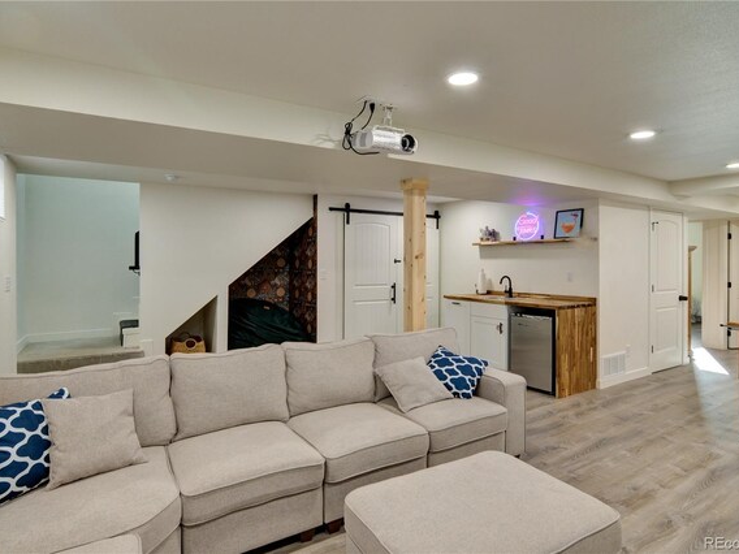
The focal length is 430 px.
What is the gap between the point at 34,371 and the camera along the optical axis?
13.8 ft

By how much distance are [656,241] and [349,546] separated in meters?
5.36

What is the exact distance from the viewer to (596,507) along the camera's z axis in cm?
168

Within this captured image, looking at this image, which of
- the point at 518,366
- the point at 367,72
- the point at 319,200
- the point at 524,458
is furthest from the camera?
the point at 319,200

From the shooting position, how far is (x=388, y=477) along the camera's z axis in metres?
2.32

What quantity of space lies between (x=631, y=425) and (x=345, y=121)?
3.40 m

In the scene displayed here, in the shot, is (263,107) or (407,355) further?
(407,355)

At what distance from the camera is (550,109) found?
2712 millimetres

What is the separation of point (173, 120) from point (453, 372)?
2.29 meters

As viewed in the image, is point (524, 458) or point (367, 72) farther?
point (524, 458)

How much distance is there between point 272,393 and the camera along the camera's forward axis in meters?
2.53

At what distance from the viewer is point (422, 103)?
8.59ft

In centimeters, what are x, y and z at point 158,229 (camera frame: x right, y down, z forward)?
(-246, -55, 503)

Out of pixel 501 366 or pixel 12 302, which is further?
pixel 501 366

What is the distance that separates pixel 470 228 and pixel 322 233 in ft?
7.24

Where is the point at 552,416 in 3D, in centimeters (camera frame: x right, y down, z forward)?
(164, 126, 387)

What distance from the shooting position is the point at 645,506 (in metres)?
2.43

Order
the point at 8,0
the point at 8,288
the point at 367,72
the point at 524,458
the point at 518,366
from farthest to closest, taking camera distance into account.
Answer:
the point at 518,366, the point at 8,288, the point at 524,458, the point at 367,72, the point at 8,0

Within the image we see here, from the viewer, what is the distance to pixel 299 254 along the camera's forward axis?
6248 millimetres

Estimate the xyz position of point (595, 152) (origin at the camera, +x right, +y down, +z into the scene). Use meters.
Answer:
(1.97, -1.08, 3.75)

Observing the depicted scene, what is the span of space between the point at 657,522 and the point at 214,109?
328 centimetres

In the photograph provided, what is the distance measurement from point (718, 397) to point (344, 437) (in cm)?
425

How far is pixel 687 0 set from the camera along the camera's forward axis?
158cm
